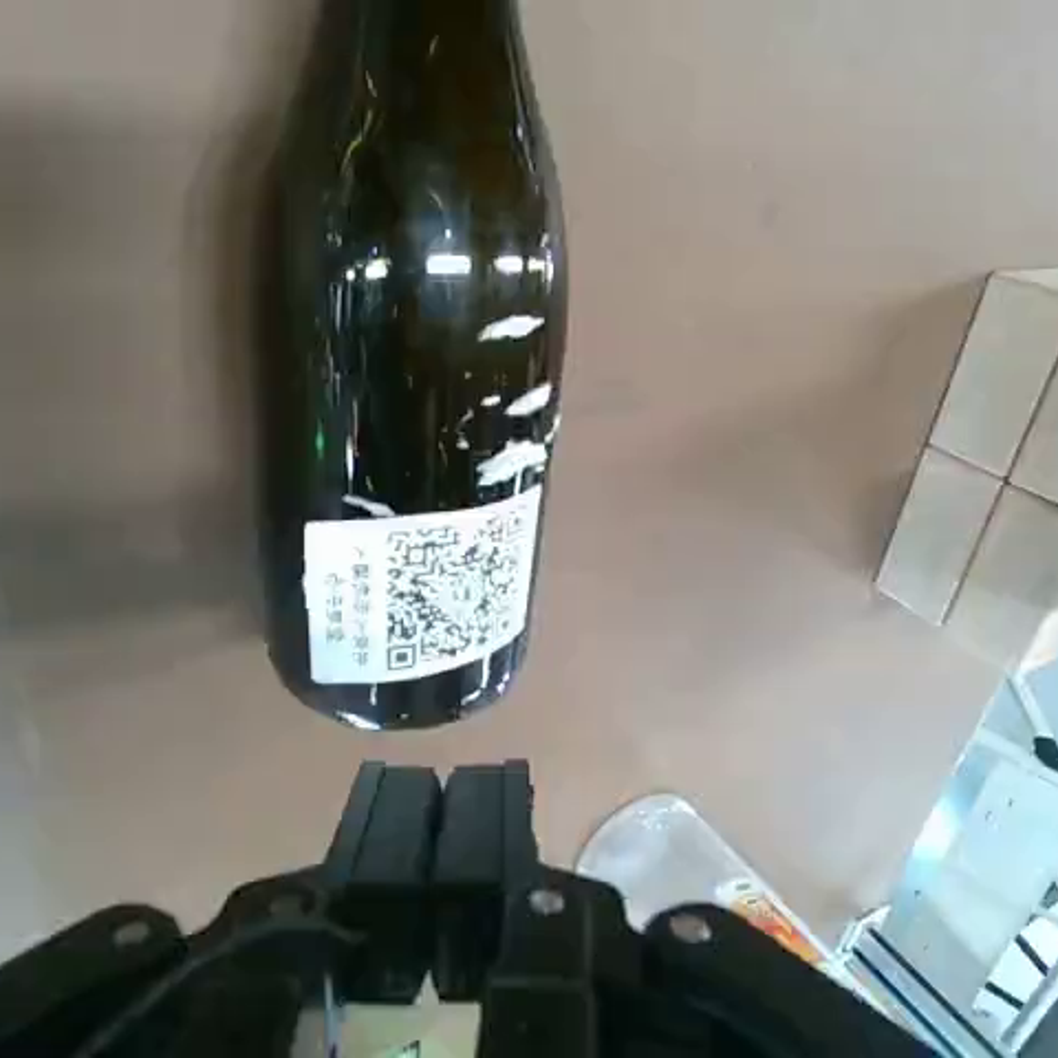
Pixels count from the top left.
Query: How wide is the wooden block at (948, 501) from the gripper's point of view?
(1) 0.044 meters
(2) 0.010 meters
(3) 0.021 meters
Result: 1
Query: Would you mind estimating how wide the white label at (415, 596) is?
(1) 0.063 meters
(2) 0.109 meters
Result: 1
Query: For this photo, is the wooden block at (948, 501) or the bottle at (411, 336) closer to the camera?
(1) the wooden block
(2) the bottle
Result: 2
